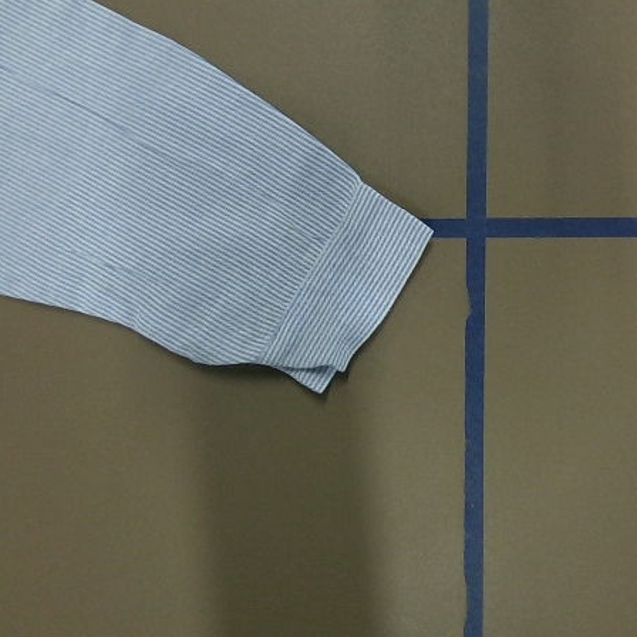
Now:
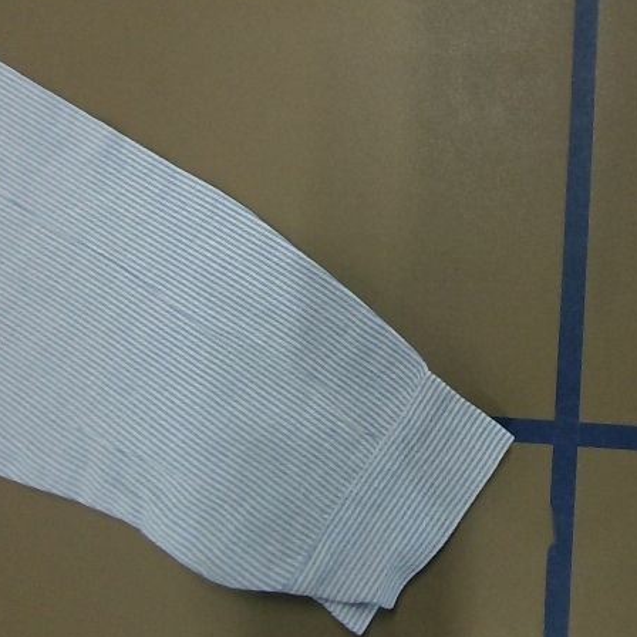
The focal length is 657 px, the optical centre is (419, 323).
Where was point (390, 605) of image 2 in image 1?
[343, 367]
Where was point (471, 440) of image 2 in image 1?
[399, 235]
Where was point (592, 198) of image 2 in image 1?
[489, 31]
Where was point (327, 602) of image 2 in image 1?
[293, 370]
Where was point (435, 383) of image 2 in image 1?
[367, 191]
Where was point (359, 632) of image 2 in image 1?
[320, 390]
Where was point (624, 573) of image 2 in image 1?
[525, 332]
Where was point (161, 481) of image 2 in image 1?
[147, 289]
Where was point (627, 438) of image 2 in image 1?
[524, 227]
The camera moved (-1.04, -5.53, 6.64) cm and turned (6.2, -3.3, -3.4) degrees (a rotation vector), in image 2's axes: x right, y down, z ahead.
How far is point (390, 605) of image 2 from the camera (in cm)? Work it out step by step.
Same point in image 1: (343, 367)
Lens distortion: small
Without the rotation = (343, 367) rotated by (-6.2, 3.3, 3.4) degrees = (376, 435)
Disparity in y = 435 - 605 = -170 px
Pixels from centre = 435 - 323 = 112 px
Depth = (focal length * move down - pixels from centre * move ahead) / disparity = (657 * (-5.53) - 112 * 6.64) / (-170) = (-3633.21 - 743.68) / (-170) = -4376.89 / (-170) = 25.7 cm
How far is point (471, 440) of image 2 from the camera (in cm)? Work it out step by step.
Same point in image 1: (399, 235)
Lens distortion: small
Without the rotation = (399, 235) rotated by (-6.2, 3.3, 3.4) degrees = (440, 307)
Disparity in y = 307 - 440 = -133 px
Pixels from centre = 307 - 323 = -16 px
Depth = (focal length * move down - pixels from centre * move ahead) / disparity = (657 * (-5.53) - (-16) * 6.64) / (-133) = (-3633.21 - (-106.24)) / (-133) = -3526.97 / (-133) = 26.5 cm
